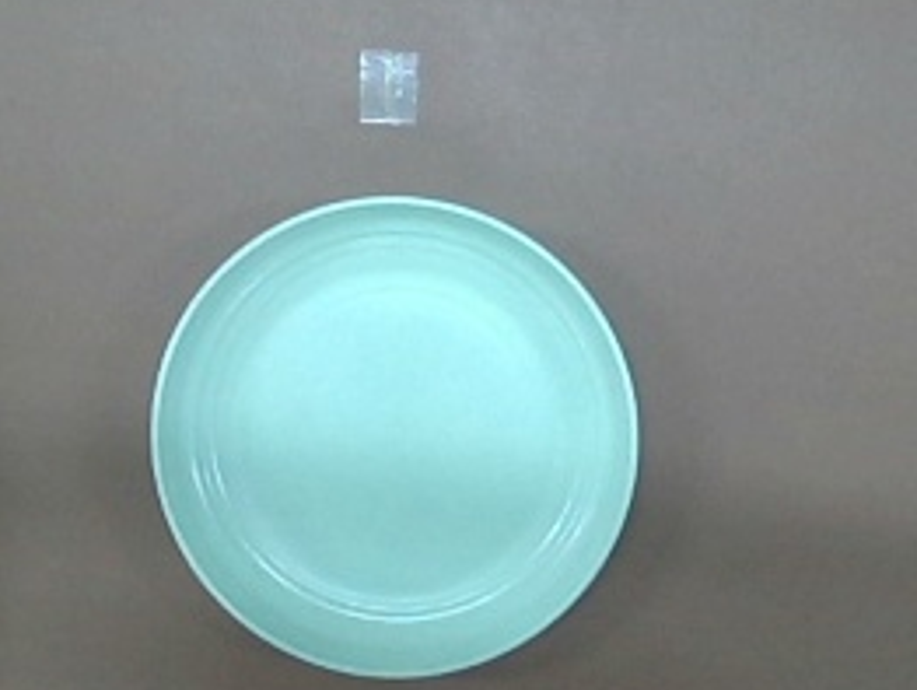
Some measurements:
Operator: To pick up the pale mint-green plate, how wide is it across? Answer in a sentence.
Robot: I'd put it at 197 mm.
